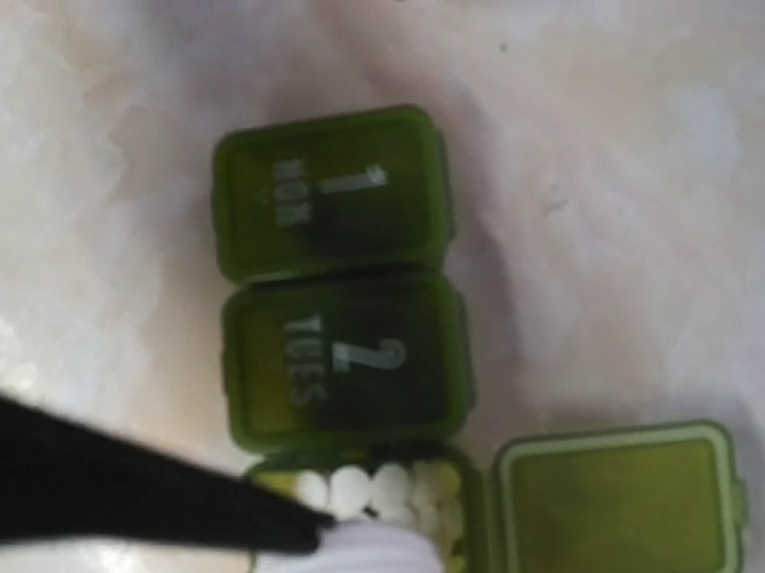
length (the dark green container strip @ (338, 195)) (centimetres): 4.1
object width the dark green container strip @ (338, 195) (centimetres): 2.8
